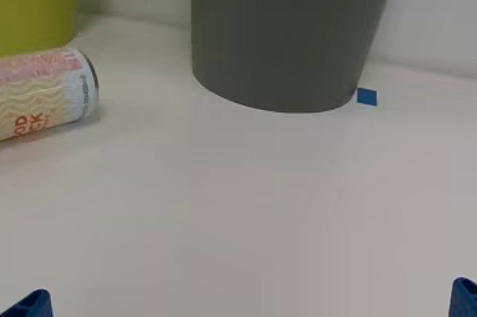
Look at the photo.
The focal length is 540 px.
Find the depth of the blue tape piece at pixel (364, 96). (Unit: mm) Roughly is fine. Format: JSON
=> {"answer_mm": 511}
